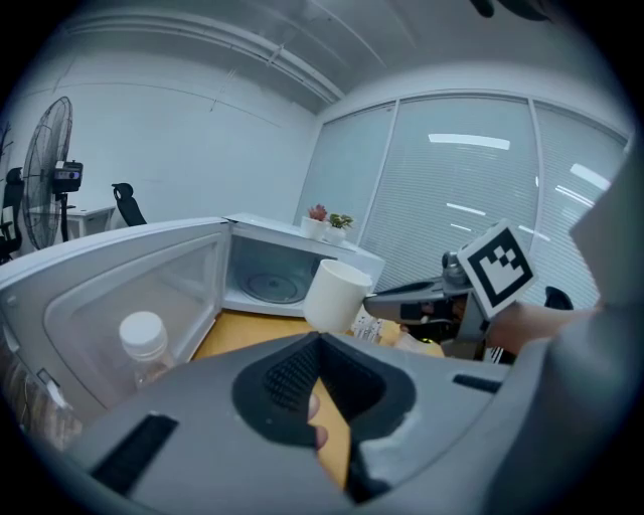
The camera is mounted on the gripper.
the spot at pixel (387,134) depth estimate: 1.054 m
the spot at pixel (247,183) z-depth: 1.644 m
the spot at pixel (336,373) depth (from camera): 0.079 m
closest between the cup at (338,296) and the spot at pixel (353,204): the cup at (338,296)
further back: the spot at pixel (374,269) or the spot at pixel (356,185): the spot at pixel (356,185)
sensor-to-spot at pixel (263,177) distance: 1.718 m
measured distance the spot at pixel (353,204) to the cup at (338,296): 1.266 m
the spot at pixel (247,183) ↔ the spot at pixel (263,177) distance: 0.217 m
